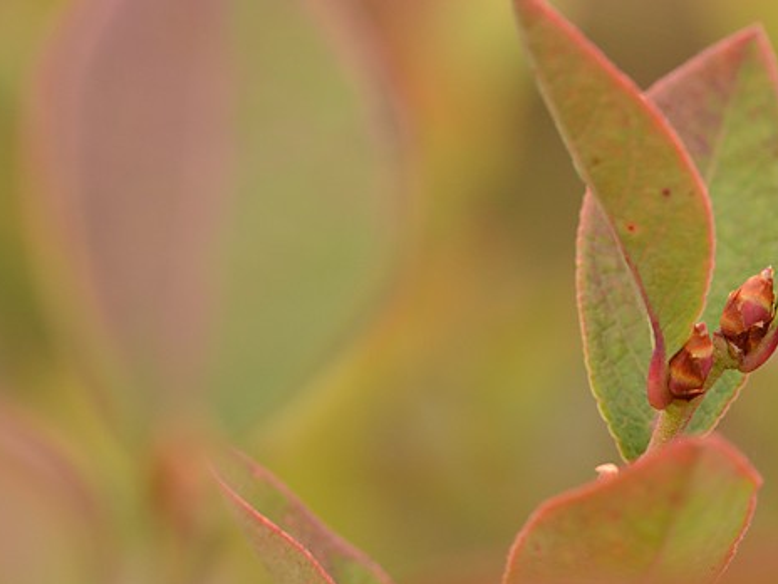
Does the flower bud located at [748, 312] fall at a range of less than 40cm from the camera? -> Yes.
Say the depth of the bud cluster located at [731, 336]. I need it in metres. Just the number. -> 0.168
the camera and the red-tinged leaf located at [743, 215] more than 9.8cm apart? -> Yes.
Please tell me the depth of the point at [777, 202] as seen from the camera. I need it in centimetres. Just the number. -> 18.1
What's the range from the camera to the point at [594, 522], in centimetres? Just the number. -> 15.4
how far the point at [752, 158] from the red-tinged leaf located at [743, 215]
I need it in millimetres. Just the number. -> 5
